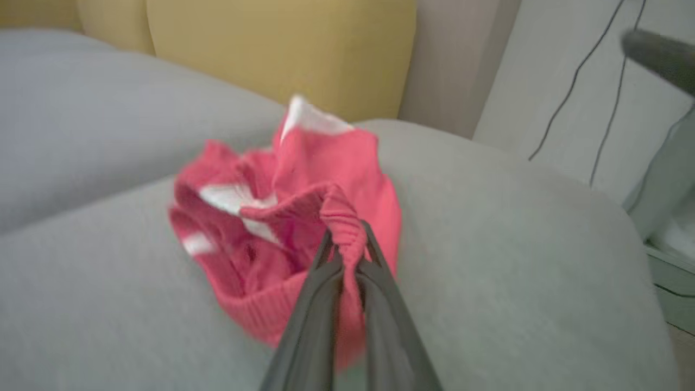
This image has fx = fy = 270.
Straight-line distance, pixel (69,183) to pixel (193,359), in mm? Format: JSON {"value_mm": 371}
Which object lies further away from the lens, pixel (69,183) or pixel (259,37)? Format: JSON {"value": "pixel (259,37)"}
ok so pixel (118,260) and pixel (141,368), which one is further away from the camera in this shot
Format: JSON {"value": "pixel (118,260)"}
What is the distance between the camera and pixel (219,118), in mm? Format: JSON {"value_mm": 503}
How far does pixel (193,359) lie from the point of view of this shot, in mm? Format: JSON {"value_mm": 130}
